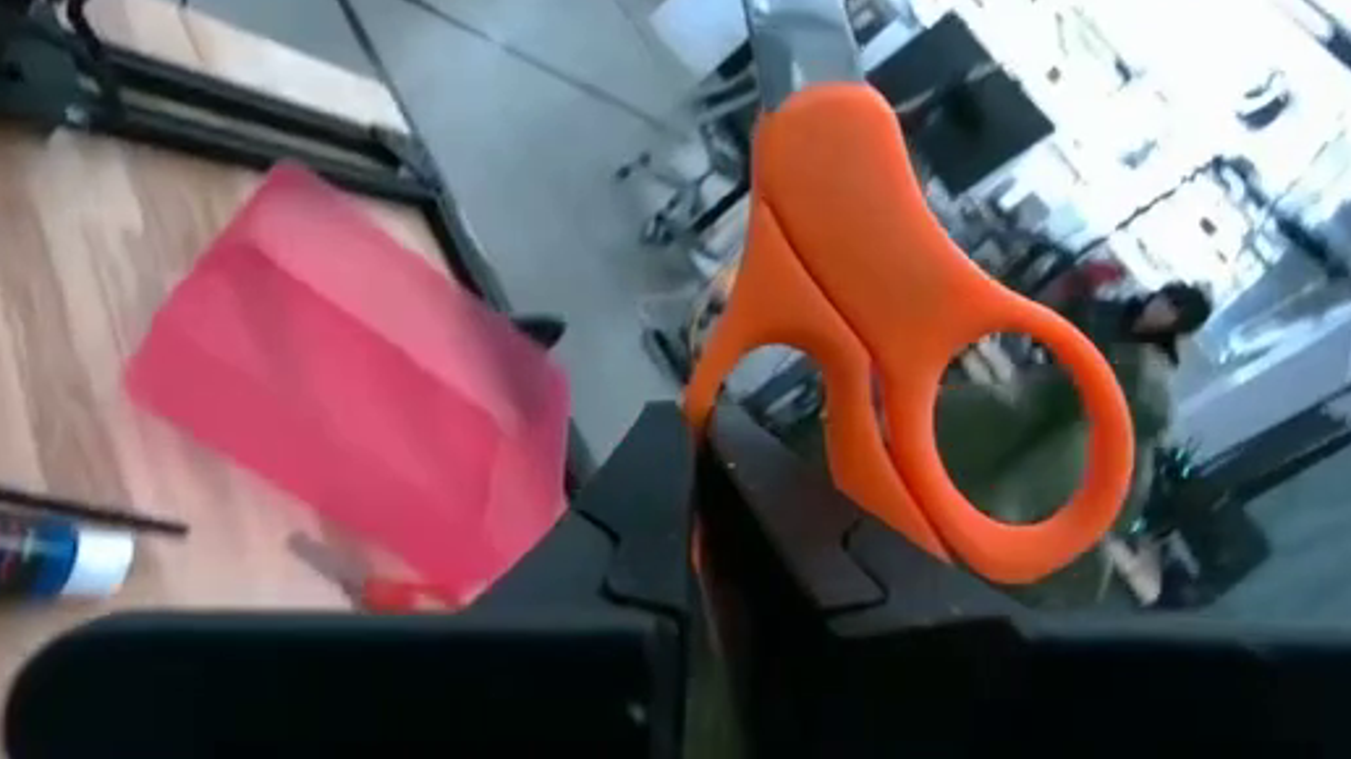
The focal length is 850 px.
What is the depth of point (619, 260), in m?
3.44
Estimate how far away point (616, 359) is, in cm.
287.0
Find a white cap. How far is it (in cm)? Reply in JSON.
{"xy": [103, 561], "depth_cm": 34.7}
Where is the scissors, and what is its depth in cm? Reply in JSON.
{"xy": [860, 291], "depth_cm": 10.5}
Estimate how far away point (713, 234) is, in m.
3.88
